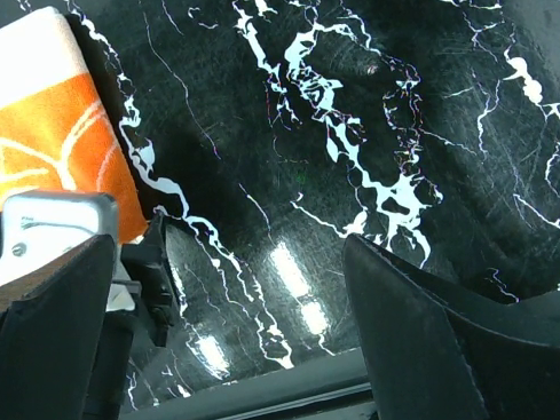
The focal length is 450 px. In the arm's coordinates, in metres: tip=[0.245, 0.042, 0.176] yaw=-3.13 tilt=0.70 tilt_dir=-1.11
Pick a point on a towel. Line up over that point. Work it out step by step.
Towel: at (4, 120)
Where the gripper would land: (314, 158)
Offset right in the picture ~ -0.237 m
Offset up in the picture ~ 0.022 m
Picture right, in the arm's axes = (cos(yaw), sin(yaw)) = (cos(-3.13), sin(-3.13)) = (-1.000, -0.012)
Picture up, in the arm's axes = (-sin(yaw), cos(yaw)) = (0.012, -1.000)
Move = offset right * picture right + offset up * picture up = -0.237 * (-1.000, -0.012) + 0.022 * (0.012, -1.000) = (0.237, -0.019) m
Goal = tip + move = (0.245, 0.042) + (0.237, -0.019) = (0.482, 0.023) m
Length of the move = sqrt(0.237**2 + (-0.019)**2) = 0.238 m
Lined up before moving (within 0.02 m)? 0.238 >= 0.02, so no
